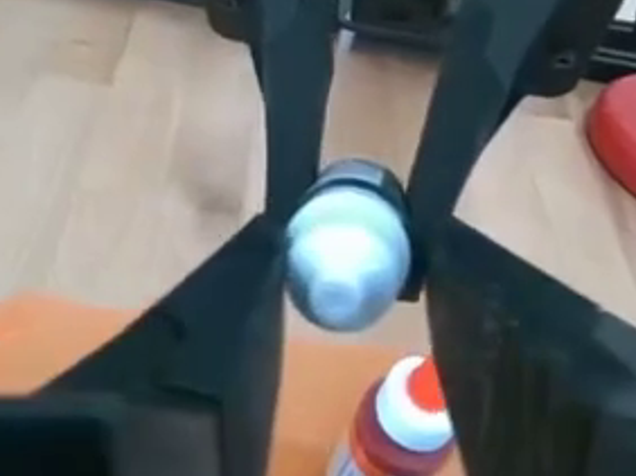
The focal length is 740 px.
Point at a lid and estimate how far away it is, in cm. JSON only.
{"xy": [411, 409], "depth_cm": 23.8}
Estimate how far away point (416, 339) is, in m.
0.373
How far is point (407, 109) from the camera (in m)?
0.513
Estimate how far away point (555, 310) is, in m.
0.075
